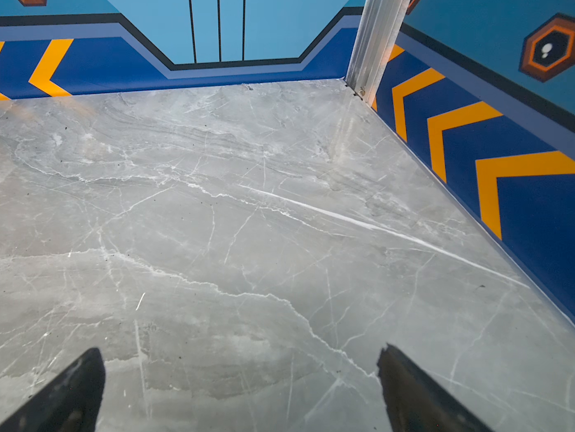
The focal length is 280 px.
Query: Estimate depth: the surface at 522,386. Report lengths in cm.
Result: 19.1 cm
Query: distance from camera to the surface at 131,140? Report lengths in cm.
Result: 27.9 cm
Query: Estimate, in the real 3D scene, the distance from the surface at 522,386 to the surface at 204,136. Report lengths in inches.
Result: 12.2 in
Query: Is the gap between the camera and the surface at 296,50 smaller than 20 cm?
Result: No
